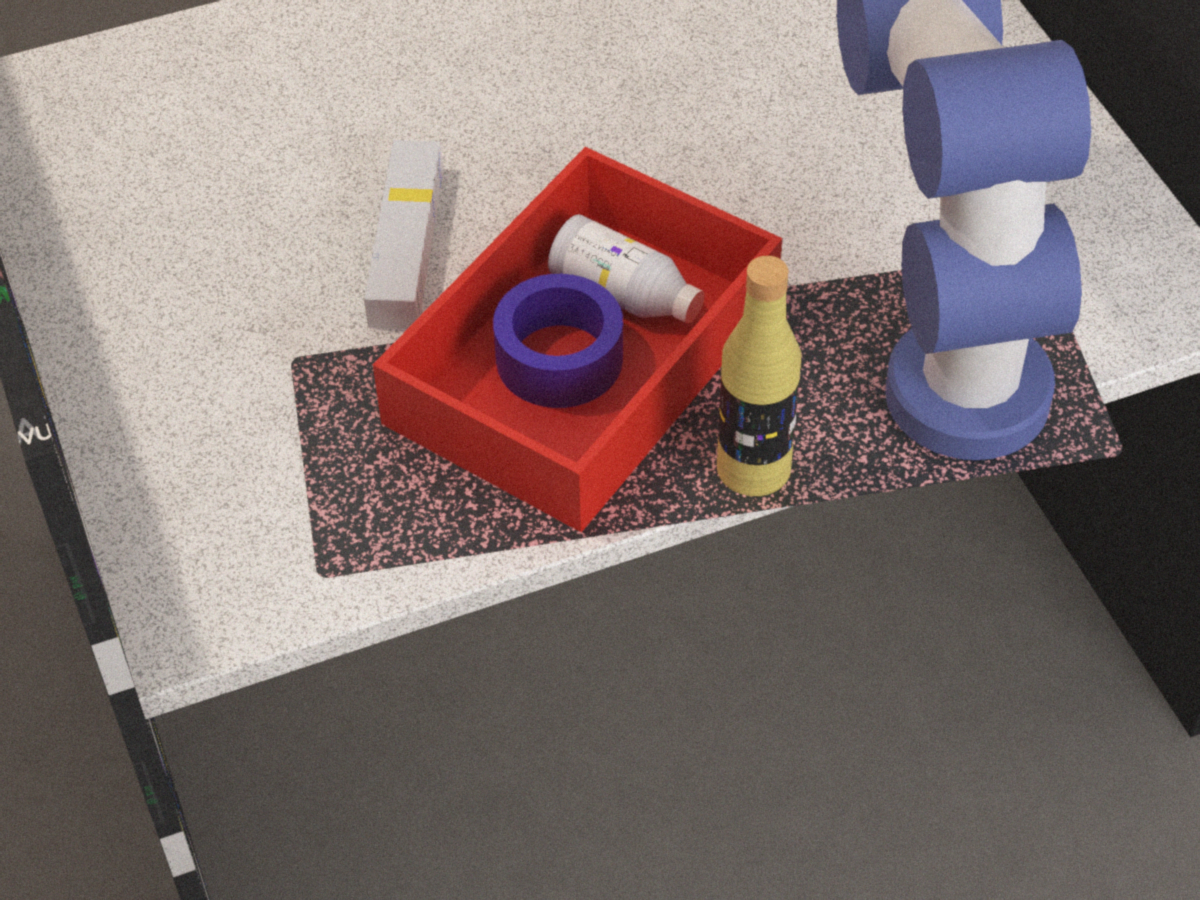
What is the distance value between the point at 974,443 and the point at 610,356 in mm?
302

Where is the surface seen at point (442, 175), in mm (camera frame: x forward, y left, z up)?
(1968, 143, 249)

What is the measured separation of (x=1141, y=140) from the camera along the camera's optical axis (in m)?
2.110

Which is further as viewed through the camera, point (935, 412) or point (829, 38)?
point (829, 38)

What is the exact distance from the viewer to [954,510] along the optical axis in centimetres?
260.1

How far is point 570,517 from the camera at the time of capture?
1.711m

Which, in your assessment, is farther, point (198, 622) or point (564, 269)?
point (564, 269)

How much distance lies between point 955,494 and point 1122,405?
341 mm

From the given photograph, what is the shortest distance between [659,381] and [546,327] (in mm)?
170

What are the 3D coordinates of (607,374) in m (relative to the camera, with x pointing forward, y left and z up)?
(1.788, -0.006, 0.062)

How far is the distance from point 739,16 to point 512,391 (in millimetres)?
520

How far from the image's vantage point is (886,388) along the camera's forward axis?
5.873 feet

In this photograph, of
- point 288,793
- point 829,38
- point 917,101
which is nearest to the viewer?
point 917,101

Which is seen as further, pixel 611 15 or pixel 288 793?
pixel 288 793

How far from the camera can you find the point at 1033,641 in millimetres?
2483

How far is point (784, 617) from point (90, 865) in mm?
820

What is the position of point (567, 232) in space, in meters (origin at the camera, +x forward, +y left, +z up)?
(1.842, 0.028, 0.185)

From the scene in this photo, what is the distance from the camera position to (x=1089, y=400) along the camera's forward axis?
179.5 cm

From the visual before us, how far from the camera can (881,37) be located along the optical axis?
1736mm

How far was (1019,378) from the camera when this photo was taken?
1.748m

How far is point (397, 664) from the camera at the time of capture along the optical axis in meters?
2.474

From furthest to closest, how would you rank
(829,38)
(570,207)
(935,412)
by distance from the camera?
(829,38), (570,207), (935,412)

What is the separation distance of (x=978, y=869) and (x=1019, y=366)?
0.772 meters
